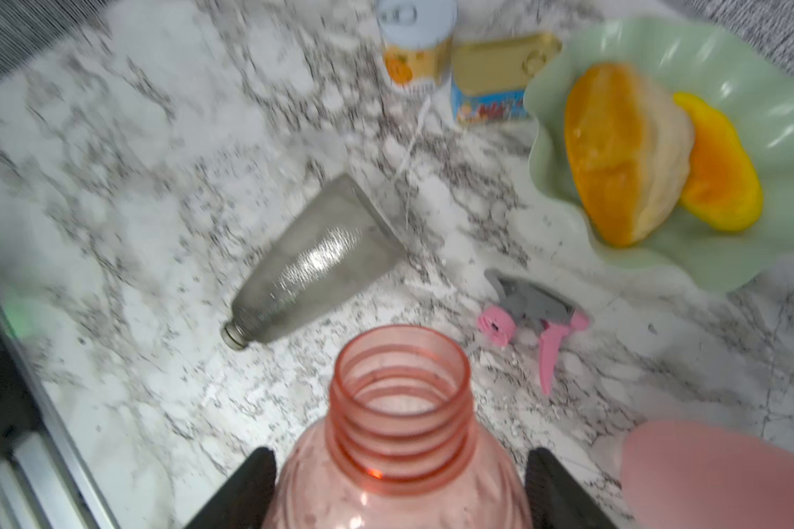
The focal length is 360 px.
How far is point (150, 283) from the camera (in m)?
0.34
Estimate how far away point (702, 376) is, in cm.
29.9
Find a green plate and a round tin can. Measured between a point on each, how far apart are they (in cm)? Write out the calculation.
Green plate: at (693, 56), depth: about 32.0 cm
Round tin can: at (418, 12), depth: about 33.4 cm
Difference across the image: about 24.9 cm
Depth difference = 33.4 - 32.0 = 1.4 cm
Total distance = sqrt(difference across the image^2 + depth difference^2) = sqrt(24.9^2 + 1.4^2) = 24.9 cm
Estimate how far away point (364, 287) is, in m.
0.32
